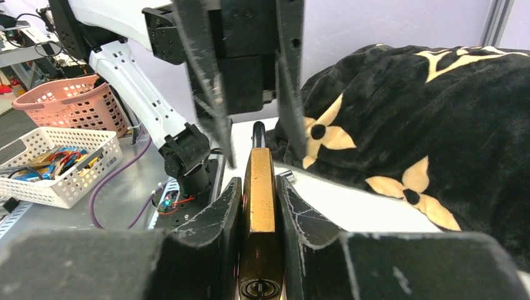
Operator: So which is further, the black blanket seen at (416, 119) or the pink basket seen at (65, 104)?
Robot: The pink basket.
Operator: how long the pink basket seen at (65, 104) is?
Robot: 29.1cm.
